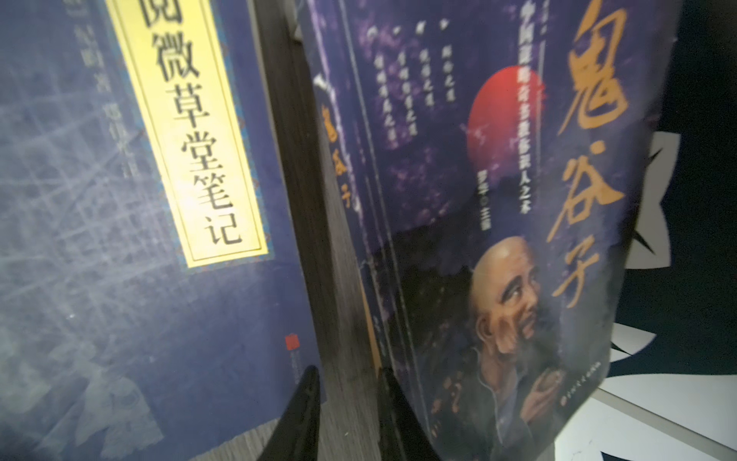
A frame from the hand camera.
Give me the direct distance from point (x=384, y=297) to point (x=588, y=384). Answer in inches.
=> 6.4 in
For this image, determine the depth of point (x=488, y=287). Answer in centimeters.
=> 10.4 cm
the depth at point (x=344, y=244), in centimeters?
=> 14.6 cm
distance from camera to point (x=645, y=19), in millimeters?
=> 100 mm
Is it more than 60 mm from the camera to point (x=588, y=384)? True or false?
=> True
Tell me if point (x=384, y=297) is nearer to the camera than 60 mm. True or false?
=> False
